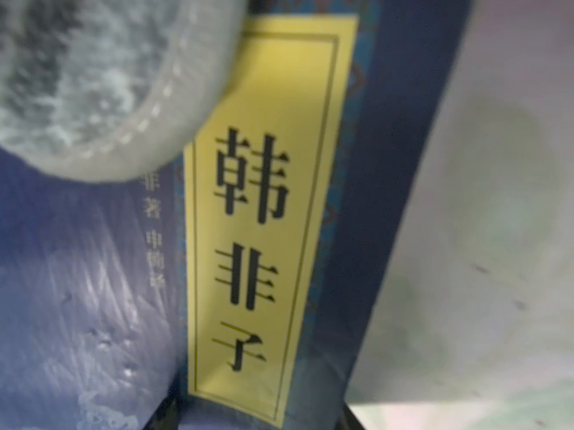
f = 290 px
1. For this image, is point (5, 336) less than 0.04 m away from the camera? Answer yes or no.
no
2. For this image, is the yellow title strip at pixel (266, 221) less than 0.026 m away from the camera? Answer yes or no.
no
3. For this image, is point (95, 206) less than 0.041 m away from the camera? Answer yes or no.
no
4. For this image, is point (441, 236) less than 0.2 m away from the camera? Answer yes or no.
yes
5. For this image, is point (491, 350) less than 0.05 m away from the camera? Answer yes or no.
no
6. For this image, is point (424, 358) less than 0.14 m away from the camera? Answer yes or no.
yes
